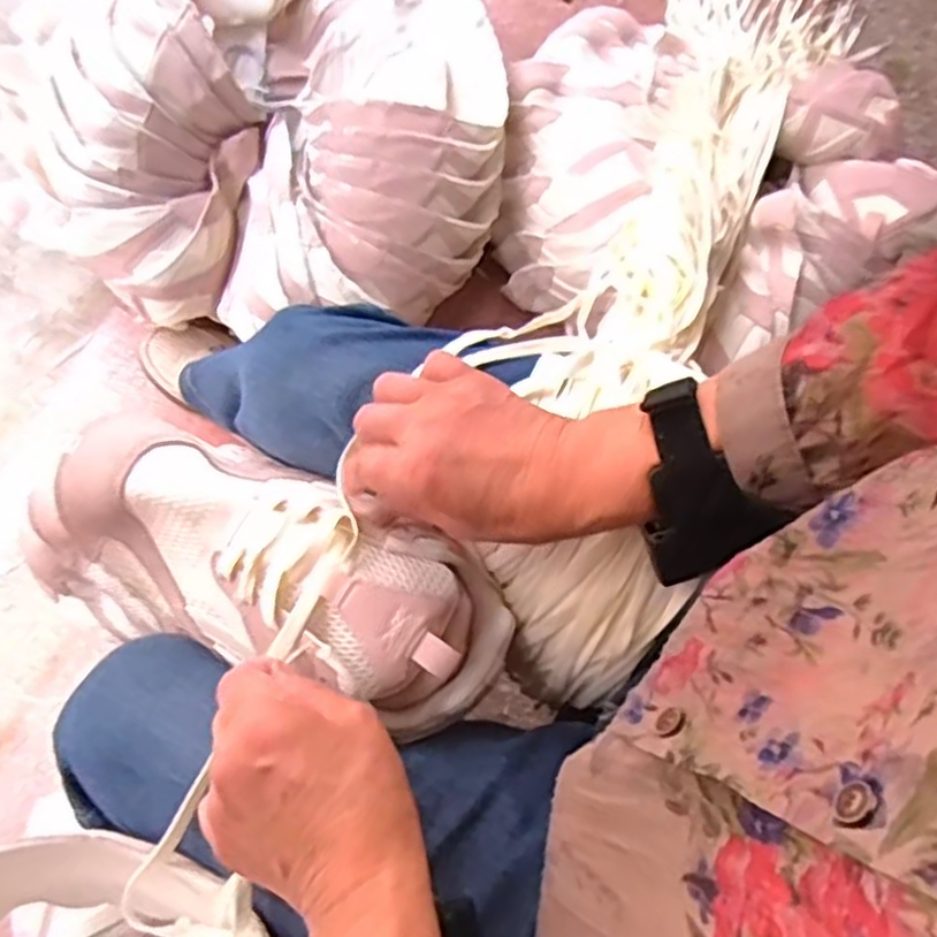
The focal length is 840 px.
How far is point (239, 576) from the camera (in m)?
0.390
